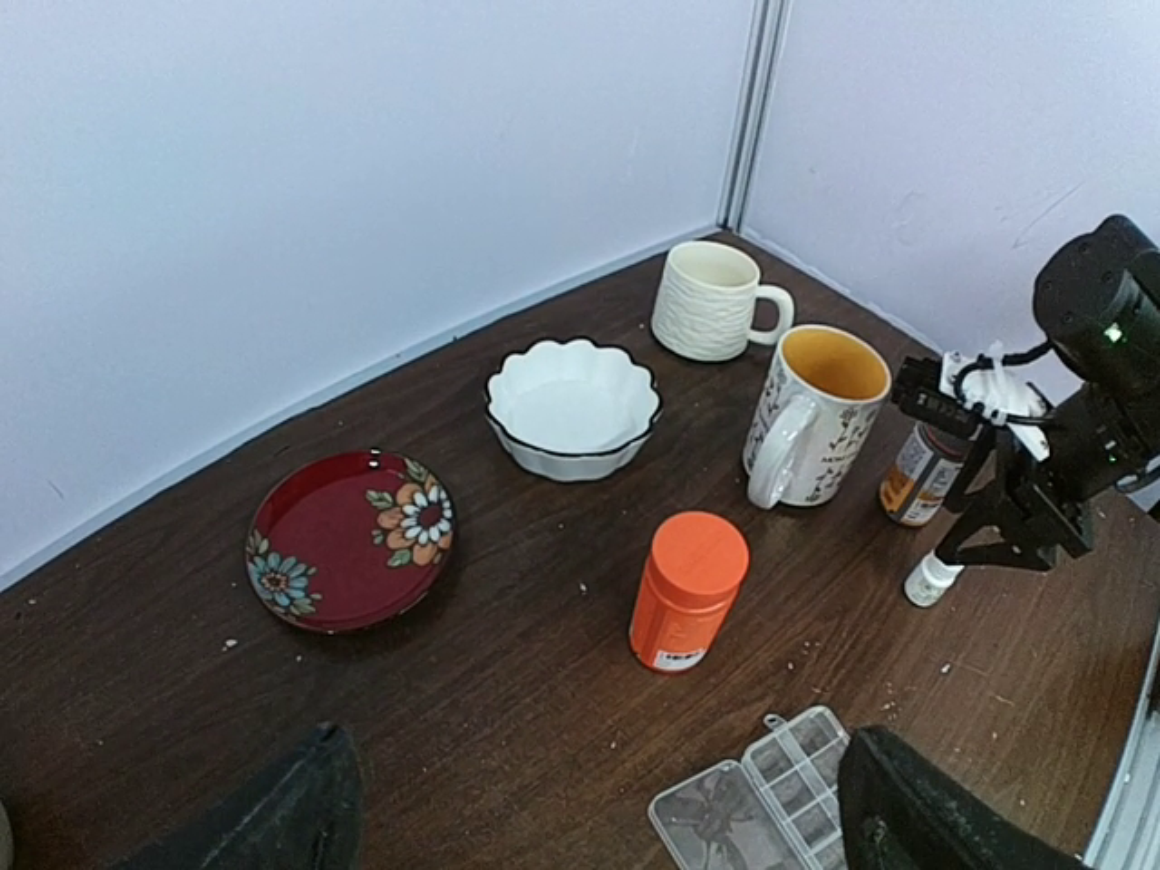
If I nudge the orange bottle at [698, 560] away from the small white bottle at [916, 588], which way does it travel in the photo, left or right? left
Which half of the frame is the worse place to drop a tool that must not touch the small white bottle at [916, 588], right or left? right
